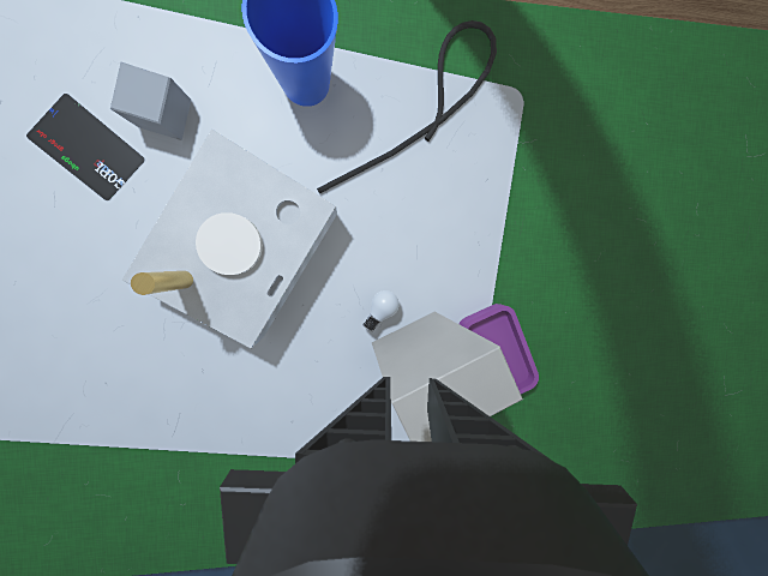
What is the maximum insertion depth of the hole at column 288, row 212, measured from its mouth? 6 mm
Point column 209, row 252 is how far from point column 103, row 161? 148 mm
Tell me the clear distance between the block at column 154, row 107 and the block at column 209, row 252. 39 mm
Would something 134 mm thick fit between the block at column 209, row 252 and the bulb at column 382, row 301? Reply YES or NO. NO
